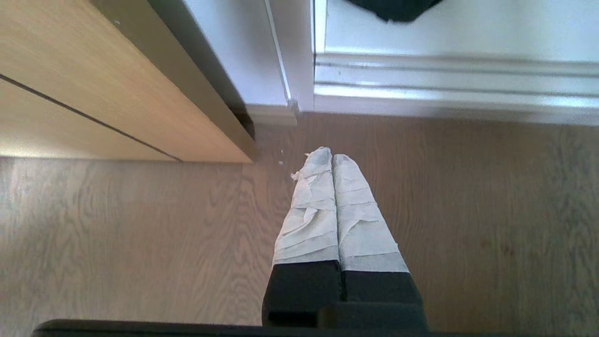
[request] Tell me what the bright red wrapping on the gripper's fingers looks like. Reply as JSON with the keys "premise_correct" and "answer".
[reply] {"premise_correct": false, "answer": "The wrapping on the fingers isn't bright red; it is whitish, wrinkled and layered like tape."}
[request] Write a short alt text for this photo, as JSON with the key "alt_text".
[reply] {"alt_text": "A gripper with tape-wrapped fingers pointing across a brown wood-look floor toward a pale wall and frame, with furniture at the upper left."}
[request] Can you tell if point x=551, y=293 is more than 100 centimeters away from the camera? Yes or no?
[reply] no
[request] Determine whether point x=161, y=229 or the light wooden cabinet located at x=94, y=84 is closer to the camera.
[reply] light wooden cabinet located at x=94, y=84
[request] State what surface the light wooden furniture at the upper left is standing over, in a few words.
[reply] the brown wood-look floor
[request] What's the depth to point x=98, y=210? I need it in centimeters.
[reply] 66.3
